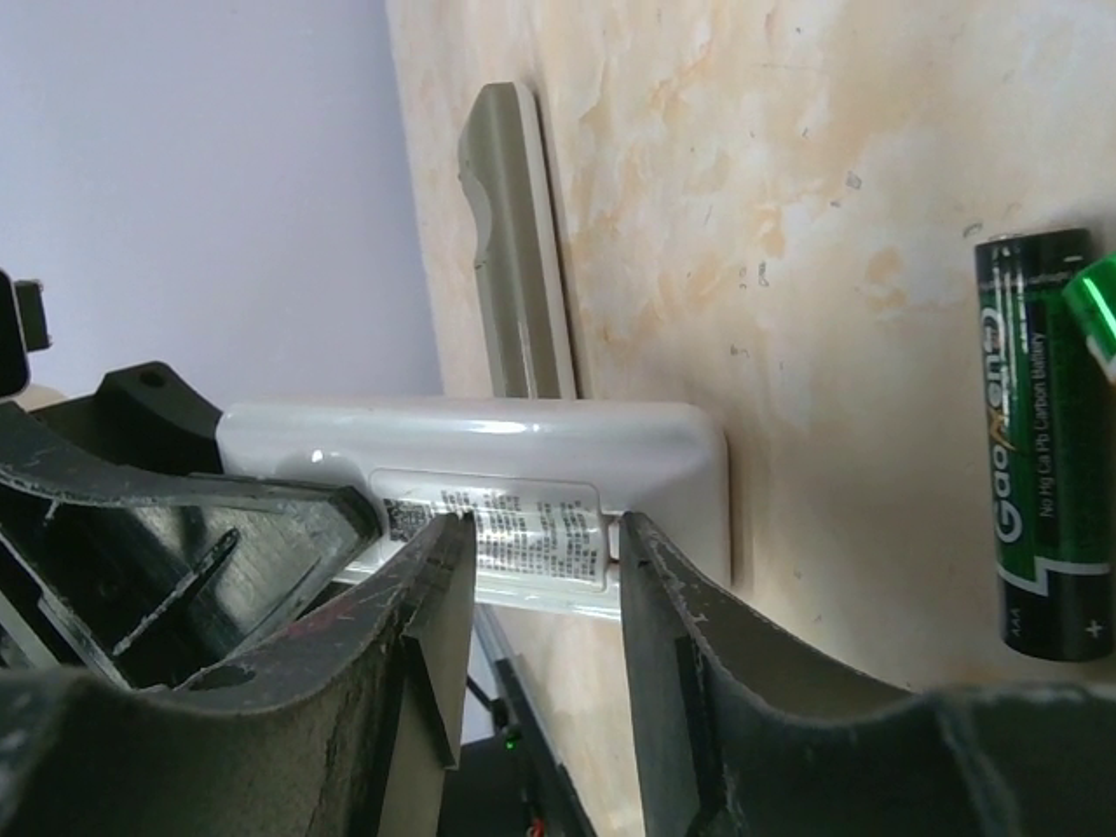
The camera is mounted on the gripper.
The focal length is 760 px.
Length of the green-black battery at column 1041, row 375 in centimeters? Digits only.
4.2
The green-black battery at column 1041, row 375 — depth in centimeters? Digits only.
7.1
